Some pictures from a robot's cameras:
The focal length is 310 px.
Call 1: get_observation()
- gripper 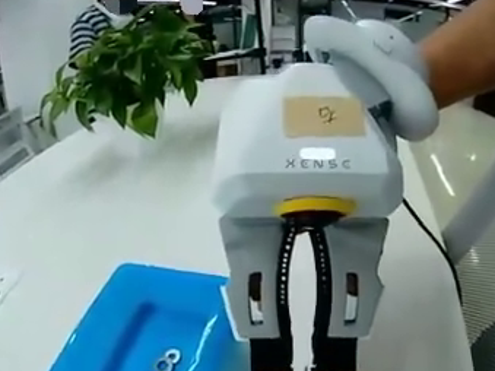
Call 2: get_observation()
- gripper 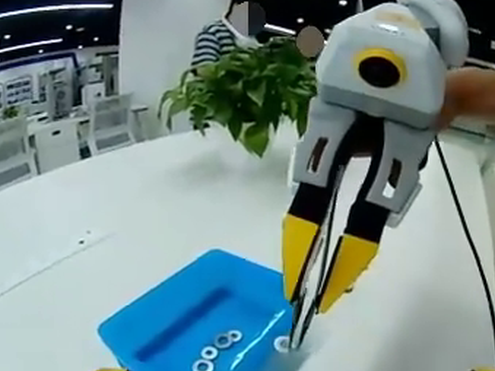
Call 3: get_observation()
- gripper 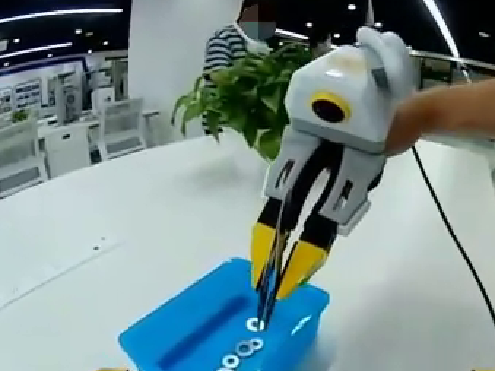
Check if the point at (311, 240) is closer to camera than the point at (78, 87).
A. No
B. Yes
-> B.
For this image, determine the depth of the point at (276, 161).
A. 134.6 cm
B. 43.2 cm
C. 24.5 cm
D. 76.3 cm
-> C.
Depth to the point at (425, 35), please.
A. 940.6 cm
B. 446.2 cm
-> B.
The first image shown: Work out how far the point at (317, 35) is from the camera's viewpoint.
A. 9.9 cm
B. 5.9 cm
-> A.
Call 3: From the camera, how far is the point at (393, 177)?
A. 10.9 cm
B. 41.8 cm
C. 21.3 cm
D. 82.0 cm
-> D.
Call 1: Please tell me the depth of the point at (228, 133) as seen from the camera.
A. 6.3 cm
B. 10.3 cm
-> B.
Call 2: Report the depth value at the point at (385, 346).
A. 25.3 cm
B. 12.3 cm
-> A.
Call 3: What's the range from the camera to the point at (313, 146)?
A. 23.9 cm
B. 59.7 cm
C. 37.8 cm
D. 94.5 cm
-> A.
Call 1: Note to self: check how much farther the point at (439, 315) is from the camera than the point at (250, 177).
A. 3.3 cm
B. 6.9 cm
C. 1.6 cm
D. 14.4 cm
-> D.
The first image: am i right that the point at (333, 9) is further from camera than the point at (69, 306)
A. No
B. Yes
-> B.
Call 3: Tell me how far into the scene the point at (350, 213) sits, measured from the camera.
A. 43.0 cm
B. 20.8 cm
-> B.
